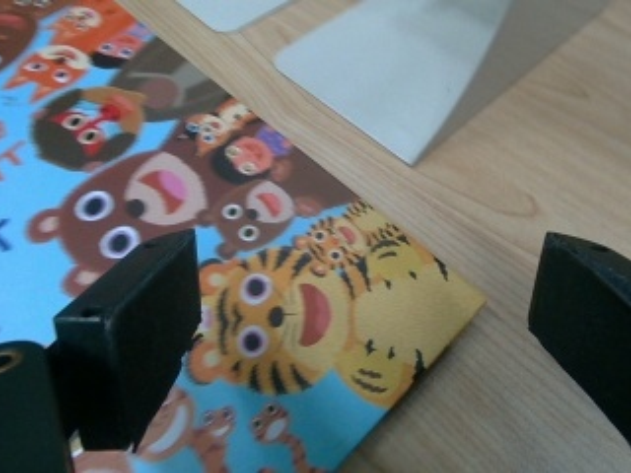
Q: Range to the spot at pixel column 521, row 22? (Unit: inches) Roughly is fine. Digits only.
A: 5
Q: Compute the depth of the book located at column 350, row 304 in camera coordinates. (Unit: inches) Roughly is fine. Digits only.
A: 5
Q: Tell me if the spot at pixel column 314, row 351 is farther away than the spot at pixel column 365, row 192. True or false?
A: False
Q: Find the depth of the spot at pixel column 474, row 89. (Unit: inches) Roughly is fine. Digits only.
A: 6
